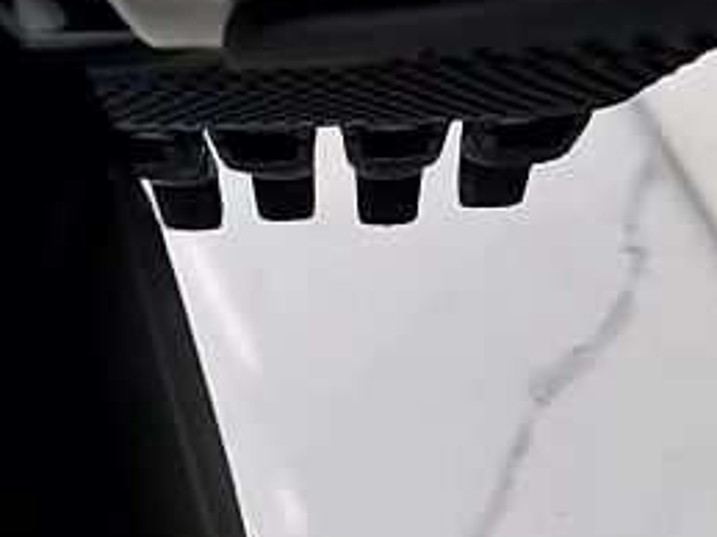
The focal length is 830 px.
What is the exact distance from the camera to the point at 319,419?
1.805 ft

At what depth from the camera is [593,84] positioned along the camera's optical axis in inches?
2.91

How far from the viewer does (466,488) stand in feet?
1.706

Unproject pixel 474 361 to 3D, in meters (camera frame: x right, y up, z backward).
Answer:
(0.073, -0.060, -0.534)

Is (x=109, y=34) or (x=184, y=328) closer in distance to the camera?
(x=109, y=34)

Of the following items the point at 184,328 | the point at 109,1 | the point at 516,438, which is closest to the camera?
the point at 109,1

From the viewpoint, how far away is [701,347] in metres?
0.503

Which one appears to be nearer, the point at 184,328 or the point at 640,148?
the point at 184,328

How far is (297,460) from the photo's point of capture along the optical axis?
1.800ft

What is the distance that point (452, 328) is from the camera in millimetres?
541

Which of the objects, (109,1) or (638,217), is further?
(638,217)

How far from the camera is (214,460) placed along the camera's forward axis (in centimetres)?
7.7

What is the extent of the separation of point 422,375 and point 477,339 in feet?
0.138

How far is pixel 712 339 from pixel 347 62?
48.9 cm

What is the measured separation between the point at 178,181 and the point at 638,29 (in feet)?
0.242

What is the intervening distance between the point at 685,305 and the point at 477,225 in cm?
13.3

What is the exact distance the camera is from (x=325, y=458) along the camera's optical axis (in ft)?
1.787

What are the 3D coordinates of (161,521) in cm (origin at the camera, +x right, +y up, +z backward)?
(-1.4, -1.8, -5.8)

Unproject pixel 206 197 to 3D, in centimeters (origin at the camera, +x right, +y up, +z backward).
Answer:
(-2.4, 1.1, -13.6)

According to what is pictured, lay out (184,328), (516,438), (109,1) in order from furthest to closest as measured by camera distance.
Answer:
(516,438) → (184,328) → (109,1)

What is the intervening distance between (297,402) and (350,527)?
0.089 meters

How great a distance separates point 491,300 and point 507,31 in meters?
0.483

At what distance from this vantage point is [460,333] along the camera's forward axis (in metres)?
0.539
